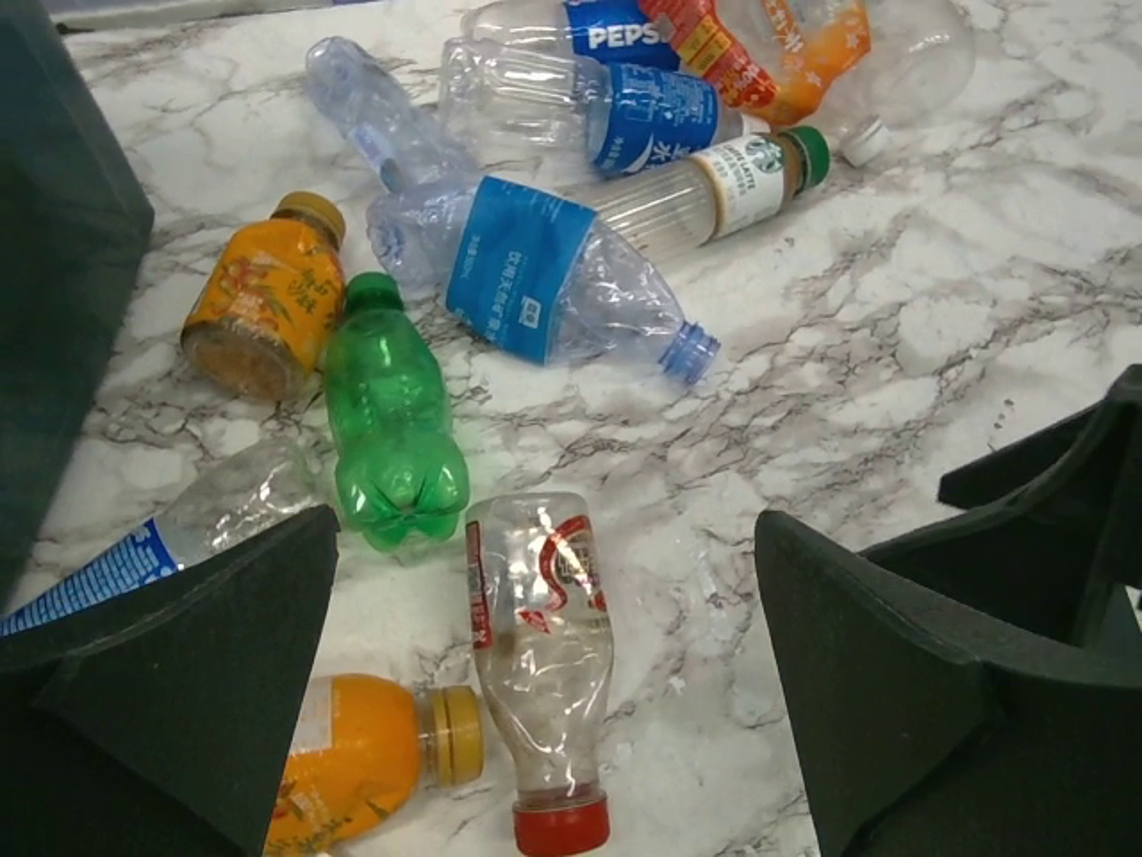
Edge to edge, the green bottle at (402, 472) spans 0.055 metres.
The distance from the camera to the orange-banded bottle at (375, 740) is 0.270 metres.
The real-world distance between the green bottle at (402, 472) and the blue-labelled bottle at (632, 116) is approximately 0.259 metres.
